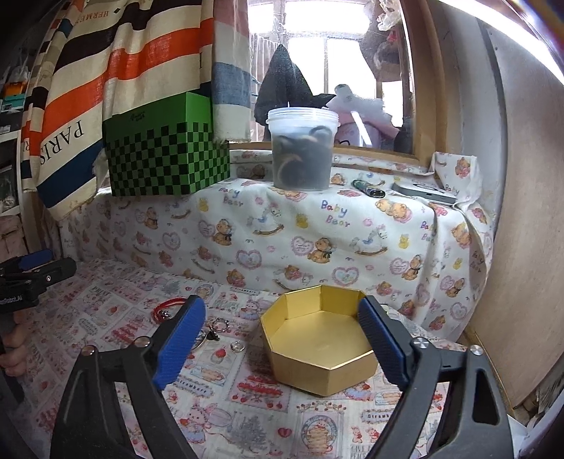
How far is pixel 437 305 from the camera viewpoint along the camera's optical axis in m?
0.263

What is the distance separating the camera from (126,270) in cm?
32.5

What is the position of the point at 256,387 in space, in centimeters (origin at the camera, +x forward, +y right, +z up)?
(15.9, -2.3, -13.4)

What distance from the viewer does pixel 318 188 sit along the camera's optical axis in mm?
267

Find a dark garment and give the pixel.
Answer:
(284, 87)

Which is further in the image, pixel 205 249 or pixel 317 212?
pixel 205 249

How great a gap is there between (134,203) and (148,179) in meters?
0.079

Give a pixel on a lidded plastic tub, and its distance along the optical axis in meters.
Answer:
[301, 148], 0.242 meters

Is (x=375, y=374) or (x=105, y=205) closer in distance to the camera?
(x=375, y=374)

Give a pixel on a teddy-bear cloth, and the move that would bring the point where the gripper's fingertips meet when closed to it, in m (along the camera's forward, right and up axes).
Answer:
(317, 233), offset (0.131, 0.041, 0.042)

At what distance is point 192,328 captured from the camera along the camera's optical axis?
9.0 cm

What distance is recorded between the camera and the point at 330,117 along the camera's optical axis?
0.230m

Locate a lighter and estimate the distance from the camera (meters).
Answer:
(368, 188), 0.257 meters

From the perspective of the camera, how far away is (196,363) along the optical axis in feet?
0.583

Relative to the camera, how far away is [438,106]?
0.902ft

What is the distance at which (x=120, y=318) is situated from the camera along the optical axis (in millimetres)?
213

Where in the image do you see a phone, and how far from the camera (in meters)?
(424,192), 0.248 meters

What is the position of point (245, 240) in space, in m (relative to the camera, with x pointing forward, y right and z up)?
(0.282, -0.048, -0.003)

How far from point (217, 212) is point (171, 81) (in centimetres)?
28.5

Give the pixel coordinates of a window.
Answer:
(317, 53)

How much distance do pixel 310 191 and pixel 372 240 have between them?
0.315 feet

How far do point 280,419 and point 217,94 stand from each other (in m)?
0.366

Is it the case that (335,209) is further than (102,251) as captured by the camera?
No
